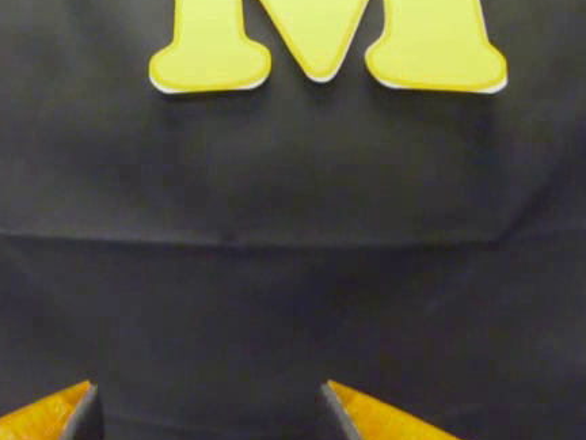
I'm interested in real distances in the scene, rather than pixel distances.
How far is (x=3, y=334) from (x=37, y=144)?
0.314 meters

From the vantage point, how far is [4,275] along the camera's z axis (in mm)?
464

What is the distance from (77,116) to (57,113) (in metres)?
0.026

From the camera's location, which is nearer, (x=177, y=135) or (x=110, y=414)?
(x=177, y=135)

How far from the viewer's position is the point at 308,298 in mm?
483

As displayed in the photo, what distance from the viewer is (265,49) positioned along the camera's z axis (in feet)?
1.296

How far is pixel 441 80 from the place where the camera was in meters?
0.408

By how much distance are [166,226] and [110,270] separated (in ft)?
0.311

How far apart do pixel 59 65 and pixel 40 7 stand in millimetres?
92

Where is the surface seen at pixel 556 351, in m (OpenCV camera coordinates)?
(0.402, 0.214, 0.530)

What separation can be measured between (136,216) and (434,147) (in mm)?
327

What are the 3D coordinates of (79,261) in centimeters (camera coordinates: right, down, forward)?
(-24.5, 5.6, 46.1)

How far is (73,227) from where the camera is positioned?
0.449m

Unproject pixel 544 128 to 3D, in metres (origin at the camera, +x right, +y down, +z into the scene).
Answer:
(0.294, -0.118, 0.430)

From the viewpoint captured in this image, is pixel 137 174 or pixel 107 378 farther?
pixel 107 378

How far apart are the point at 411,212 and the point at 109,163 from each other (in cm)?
32.6

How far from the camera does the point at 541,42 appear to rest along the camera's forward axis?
0.400 metres

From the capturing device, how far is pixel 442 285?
0.486m

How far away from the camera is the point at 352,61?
0.404 m

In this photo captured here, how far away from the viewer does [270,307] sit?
485 mm
